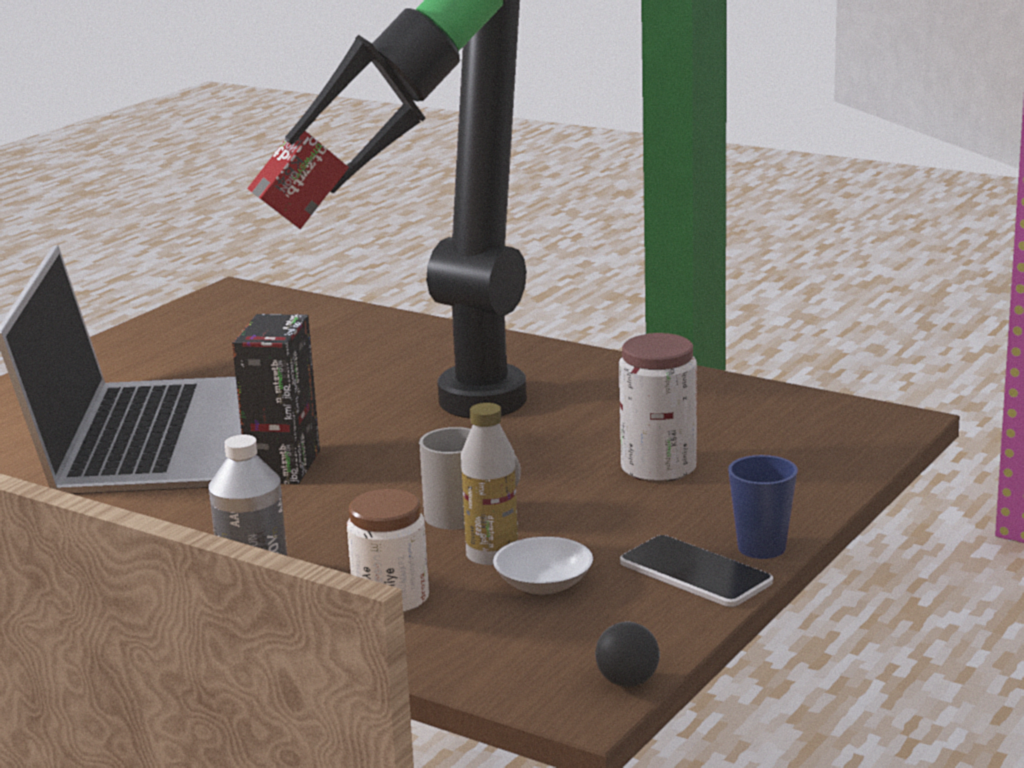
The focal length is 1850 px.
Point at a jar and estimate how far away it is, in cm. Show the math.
Position in the image: (658, 407)
Edge pixels: (657, 333), (658, 482)
Apparent size = √((658 − 657)² + (482 − 333)²) = 149 px
Real size ≈ 16.2 cm
Distance = focal length × real size ÷ apparent size = 1850 × 16.2 ÷ 149 = 201.1 cm
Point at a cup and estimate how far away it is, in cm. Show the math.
Position in the image: (762, 503)
Edge pixels: (750, 556), (764, 455)
Apparent size = √((764 − 750)² + (556 − 455)²) = 102 px
Real size ≈ 10.3 cm
Distance = focal length × real size ÷ apparent size = 1850 × 10.3 ÷ 102 = 186.8 cm
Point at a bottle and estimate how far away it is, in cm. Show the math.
Position in the image: (488, 486)
Edge pixels: (485, 403), (492, 564)
Apparent size = √((492 − 485)² + (564 − 403)²) = 161 px
Real size ≈ 16.5 cm
Distance = focal length × real size ÷ apparent size = 1850 × 16.5 ÷ 161 = 189.6 cm
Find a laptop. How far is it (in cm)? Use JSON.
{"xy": [100, 415], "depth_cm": 222.4}
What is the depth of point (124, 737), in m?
1.403
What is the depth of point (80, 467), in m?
2.085
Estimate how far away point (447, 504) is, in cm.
192.2
